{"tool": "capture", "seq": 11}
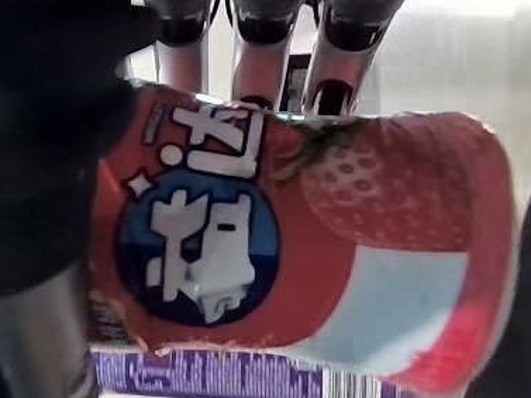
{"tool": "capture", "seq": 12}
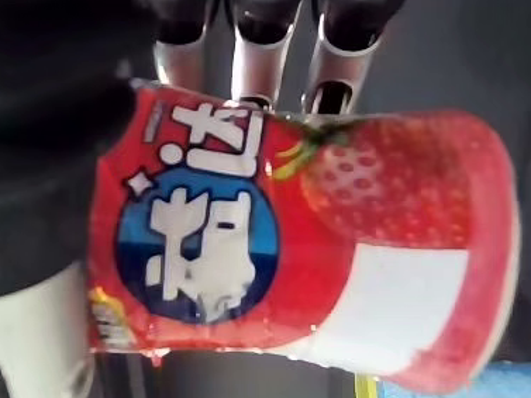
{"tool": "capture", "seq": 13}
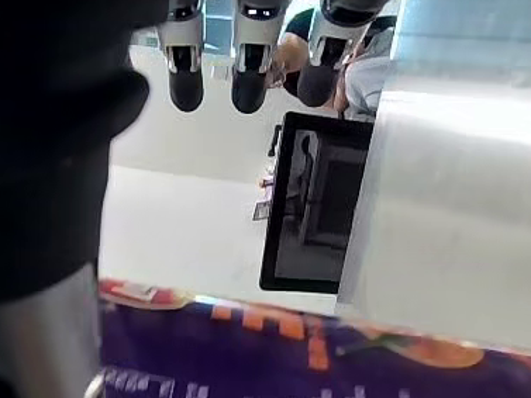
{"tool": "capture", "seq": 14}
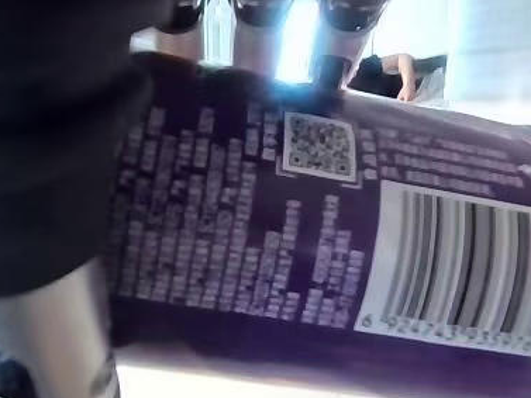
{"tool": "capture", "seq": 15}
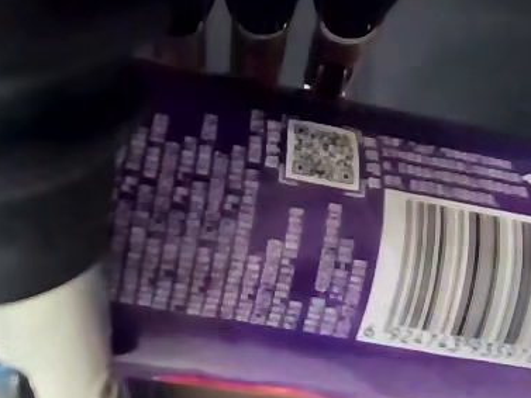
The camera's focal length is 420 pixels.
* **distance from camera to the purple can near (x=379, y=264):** 3.6 inches
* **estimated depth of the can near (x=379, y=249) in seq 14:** 3.8 inches
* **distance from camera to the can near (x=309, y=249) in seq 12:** 3.4 inches
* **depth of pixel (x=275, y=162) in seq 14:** 3.7 inches
